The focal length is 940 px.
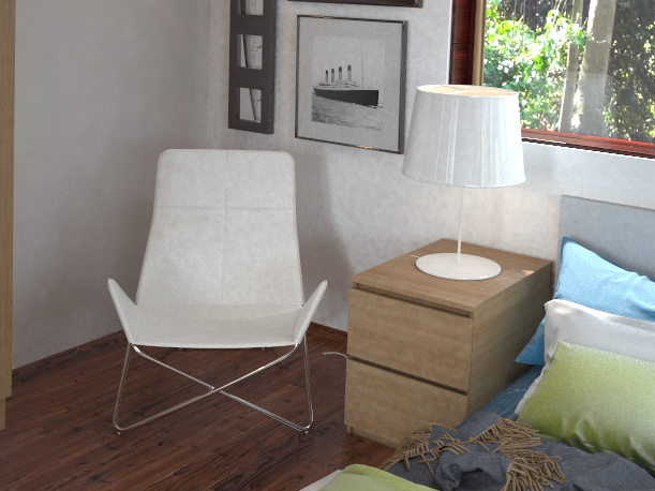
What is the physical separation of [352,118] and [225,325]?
0.94 m

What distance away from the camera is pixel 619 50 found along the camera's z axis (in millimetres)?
3121

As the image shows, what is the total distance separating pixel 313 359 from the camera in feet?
12.2

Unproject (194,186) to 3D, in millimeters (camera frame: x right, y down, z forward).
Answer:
(-489, -219, 3473)

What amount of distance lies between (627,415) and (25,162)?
2187mm

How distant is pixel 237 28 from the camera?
3.84 meters

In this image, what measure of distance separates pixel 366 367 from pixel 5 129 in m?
1.31

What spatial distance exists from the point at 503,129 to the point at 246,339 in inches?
40.7

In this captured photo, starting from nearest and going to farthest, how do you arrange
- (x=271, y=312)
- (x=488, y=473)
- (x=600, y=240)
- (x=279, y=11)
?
1. (x=488, y=473)
2. (x=600, y=240)
3. (x=271, y=312)
4. (x=279, y=11)

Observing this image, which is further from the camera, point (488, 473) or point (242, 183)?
point (242, 183)

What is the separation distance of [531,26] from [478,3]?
0.72ft

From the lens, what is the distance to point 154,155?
12.8 ft

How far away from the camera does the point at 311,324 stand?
3971 millimetres

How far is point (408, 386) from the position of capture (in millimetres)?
2967

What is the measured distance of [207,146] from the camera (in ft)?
13.6

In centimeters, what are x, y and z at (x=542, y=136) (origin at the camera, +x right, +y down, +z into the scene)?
(77, -38, 330)

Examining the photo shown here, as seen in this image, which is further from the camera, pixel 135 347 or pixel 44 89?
pixel 44 89

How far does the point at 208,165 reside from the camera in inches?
137

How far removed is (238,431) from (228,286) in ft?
1.75

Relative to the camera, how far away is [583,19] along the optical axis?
3.17 m

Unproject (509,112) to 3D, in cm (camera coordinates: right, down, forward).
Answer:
(57, -41, 289)

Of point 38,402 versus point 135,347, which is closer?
point 135,347

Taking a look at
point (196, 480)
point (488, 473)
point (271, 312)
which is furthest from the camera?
point (271, 312)
